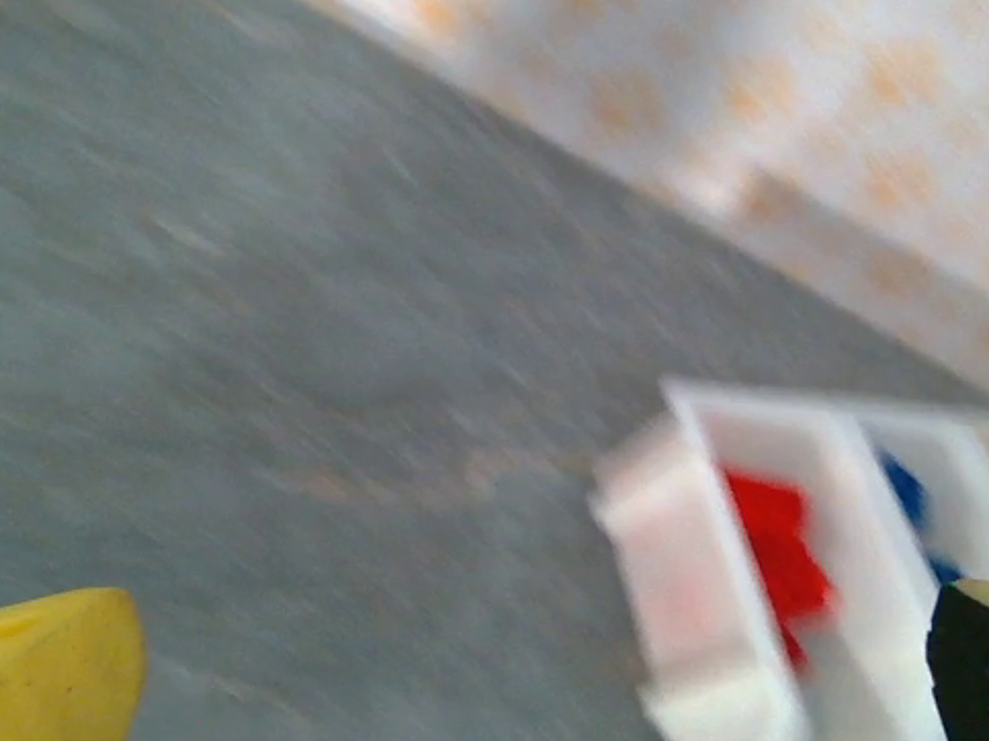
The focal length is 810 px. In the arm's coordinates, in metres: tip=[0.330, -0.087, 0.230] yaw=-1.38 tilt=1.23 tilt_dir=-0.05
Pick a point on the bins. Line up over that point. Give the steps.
Bins: pixel (715, 699)
Going straight down, the gripper lands: below the picture
Offset right in the picture ≈ 0.196 m
Offset up in the picture ≈ 0.063 m
Picture right, in the arm's axes = (cos(yaw), sin(yaw)) = (cos(-1.38), sin(-1.38)) = (0.190, -0.982)
Picture up, in the arm's axes = (-sin(yaw), cos(yaw)) = (0.982, 0.190)
Move = offset right * picture right + offset up * picture up = 0.196 * (0.190, -0.982) + 0.063 * (0.982, 0.190) = (0.099, -0.181) m
New position = tip + move = (0.330, -0.087) + (0.099, -0.181) = (0.429, -0.268) m
Length of the move = sqrt(0.099^2 + (-0.181)^2) = 0.206 m
Lined up already (within 0.02 m)? 0.206 >= 0.02, so no
